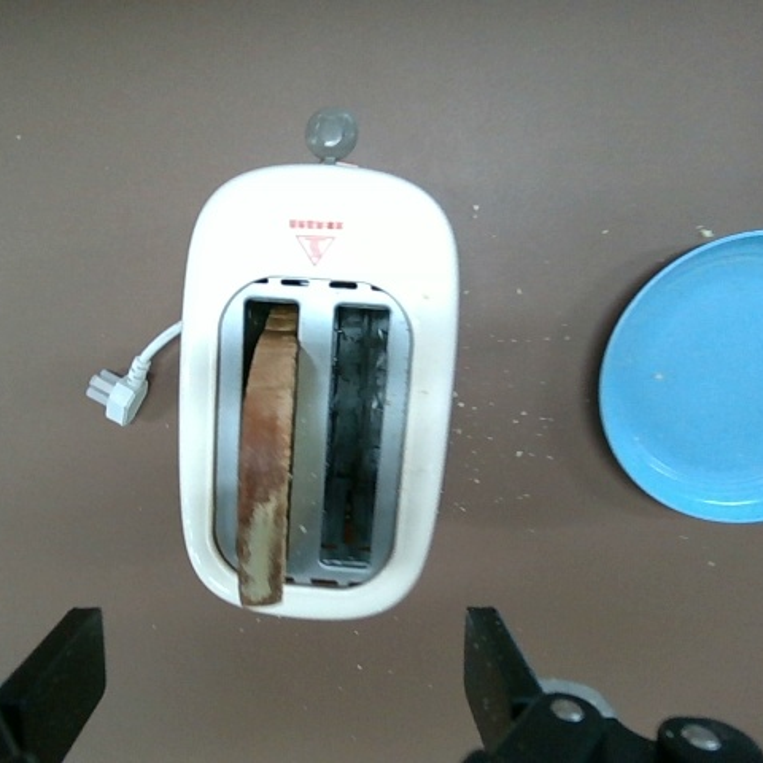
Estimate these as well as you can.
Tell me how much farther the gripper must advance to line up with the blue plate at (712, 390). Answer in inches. 10.4 in
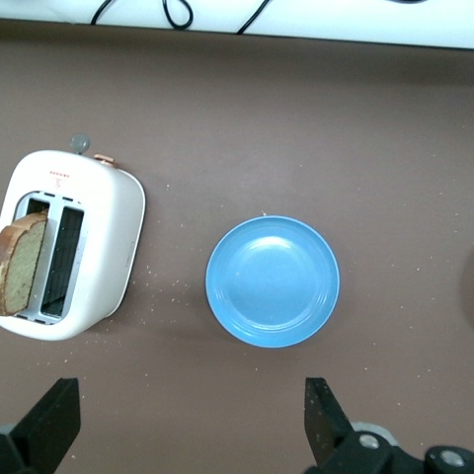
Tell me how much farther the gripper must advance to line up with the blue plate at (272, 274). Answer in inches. 16.6 in
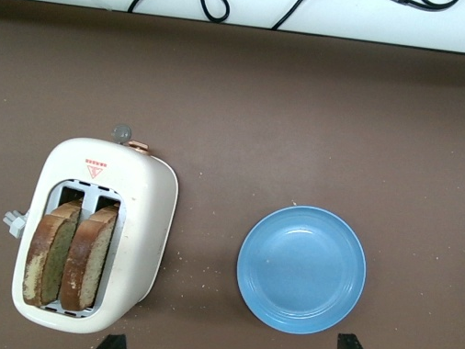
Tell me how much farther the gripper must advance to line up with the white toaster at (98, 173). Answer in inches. 9.3 in
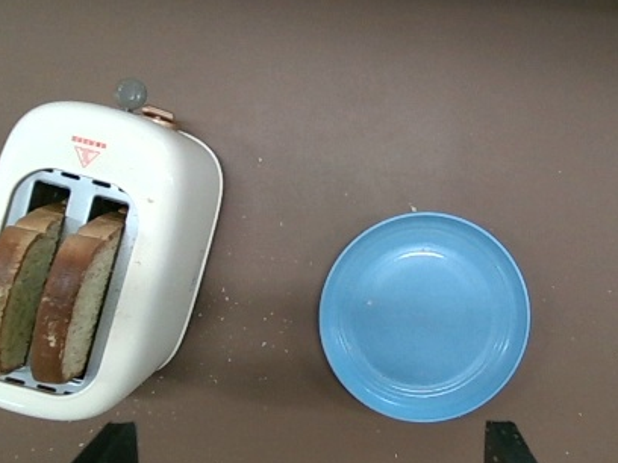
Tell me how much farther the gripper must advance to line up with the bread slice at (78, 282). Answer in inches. 7.3 in
